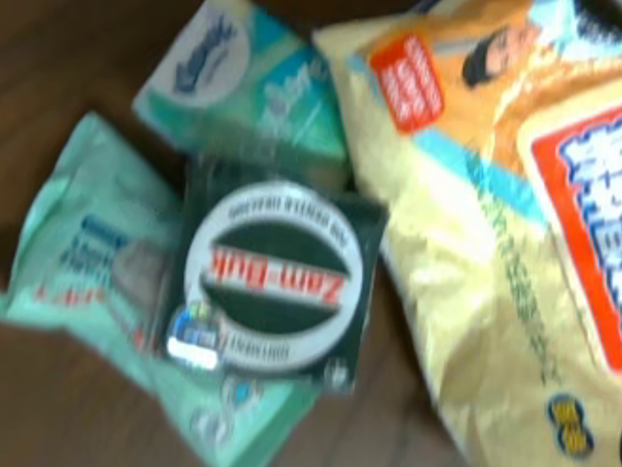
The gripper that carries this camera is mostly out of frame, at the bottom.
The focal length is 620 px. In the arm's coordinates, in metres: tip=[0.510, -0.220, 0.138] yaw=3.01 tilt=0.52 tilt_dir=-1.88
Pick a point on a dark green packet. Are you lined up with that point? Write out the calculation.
Dark green packet: pixel (270, 281)
Spot straight below the gripper: (261, 373)
Offset right in the picture ≈ 0.002 m
Offset up in the picture ≈ 0.029 m
Picture right, in the arm's axes = (cos(yaw), sin(yaw)) = (cos(3.01), sin(3.01)) = (-0.991, 0.131)
Picture up, in the arm's axes = (-sin(yaw), cos(yaw)) = (-0.131, -0.991)
Move = offset right * picture right + offset up * picture up = 0.002 * (-0.991, 0.131) + 0.029 * (-0.131, -0.991) = (-0.006, -0.028) m
New position = tip + move = (0.510, -0.220) + (-0.006, -0.028) = (0.504, -0.248) m
Length of the move = sqrt((-0.006)^2 + (-0.028)^2) = 0.029 m
Lined up (within 0.02 m)? 0.029 >= 0.02, so no
